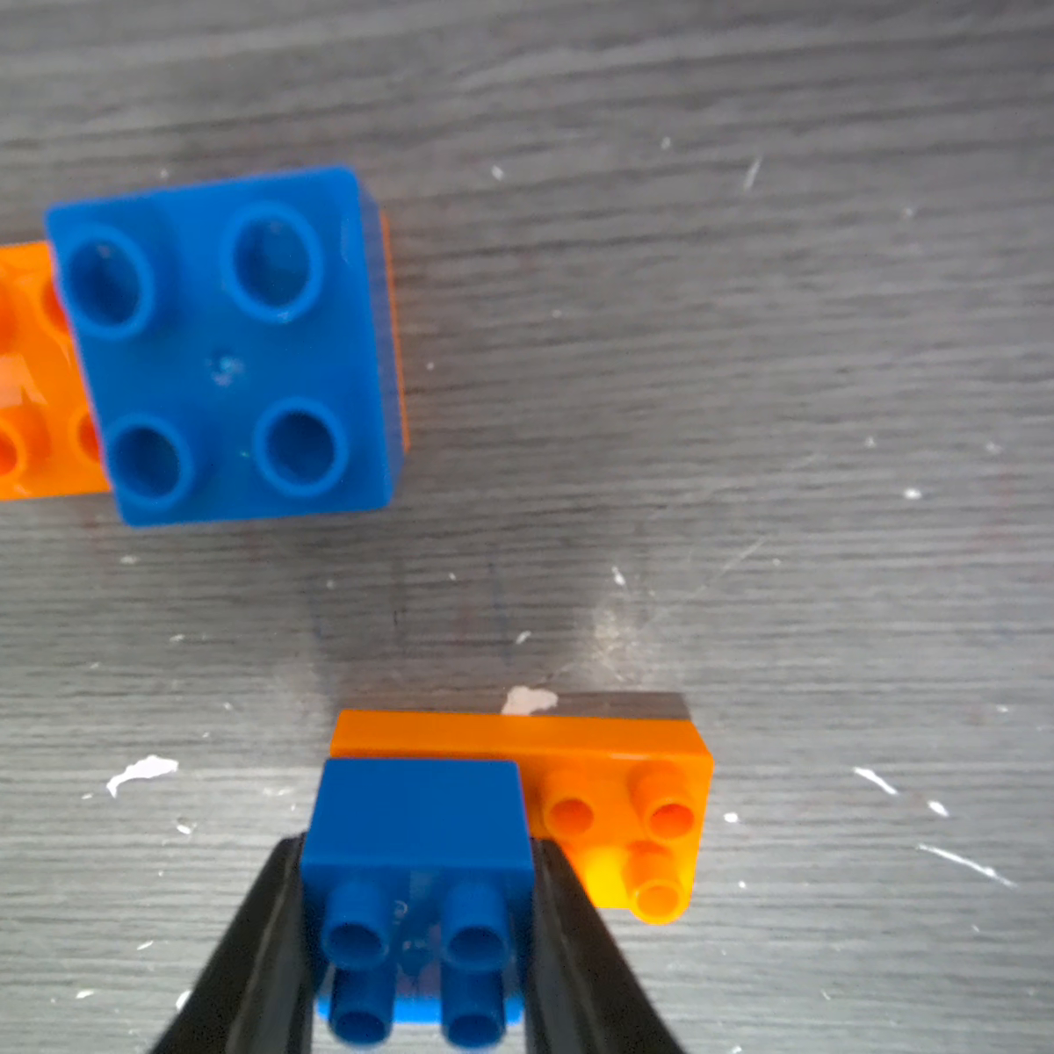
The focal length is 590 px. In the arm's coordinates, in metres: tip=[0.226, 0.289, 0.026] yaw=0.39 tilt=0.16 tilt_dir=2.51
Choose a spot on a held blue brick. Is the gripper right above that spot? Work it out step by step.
Held blue brick: pixel (420, 812)
Going straight down, the gripper lands at: (444, 866)
Gap right in the picture: about -0.004 m
Gap up in the picture: about 0.014 m
Picture right, in the arm's axes = (cos(yaw), sin(yaw)) = (cos(0.39), sin(0.39)) = (0.925, 0.380)
Picture up, in the arm's axes = (-sin(yaw), cos(yaw)) = (-0.380, 0.925)
Move = gap right * picture right + gap up * picture up = -0.004 * (0.925, 0.380) + 0.014 * (-0.380, 0.925) = (-0.009, 0.011) m
New position = tip + move = (0.226, 0.289) + (-0.009, 0.011) = (0.217, 0.300) m
Length of the move = sqrt((-0.009)^2 + 0.011^2) = 0.014 m
Lined up (within 0.02 m)? 0.014 < 0.02, so yes
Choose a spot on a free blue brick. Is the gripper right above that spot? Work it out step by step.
Free blue brick: pixel (227, 345)
Going straight down, the gripper lands at: (444, 866)
Gap right in the picture: about -0.022 m
Gap up in the picture: about 0.075 m
Picture right, in the arm's axes = (cos(yaw), sin(yaw)) = (cos(0.39), sin(0.39)) = (0.925, 0.380)
Picture up, in the arm's axes = (-sin(yaw), cos(yaw)) = (-0.380, 0.925)
Move = gap right * picture right + gap up * picture up = -0.022 * (0.925, 0.380) + 0.075 * (-0.380, 0.925) = (-0.049, 0.061) m
New position = tip + move = (0.226, 0.289) + (-0.049, 0.061) = (0.177, 0.350) m
Length of the move = sqrt((-0.049)^2 + 0.061^2) = 0.078 m
Lined up (within 0.02 m)? 0.078 >= 0.02, so no
